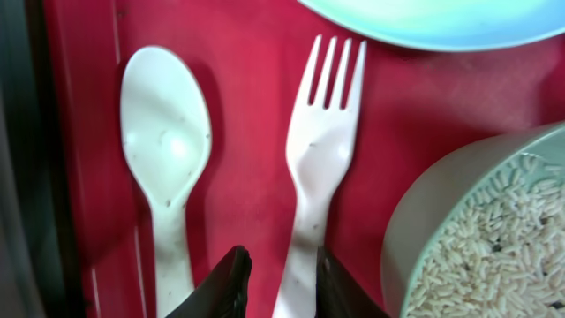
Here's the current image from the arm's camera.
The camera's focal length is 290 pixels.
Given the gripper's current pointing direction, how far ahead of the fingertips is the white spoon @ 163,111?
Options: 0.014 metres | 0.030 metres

0.030 metres

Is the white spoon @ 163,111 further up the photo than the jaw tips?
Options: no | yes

yes

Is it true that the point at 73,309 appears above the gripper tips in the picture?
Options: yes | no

no

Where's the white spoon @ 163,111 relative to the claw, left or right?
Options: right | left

left

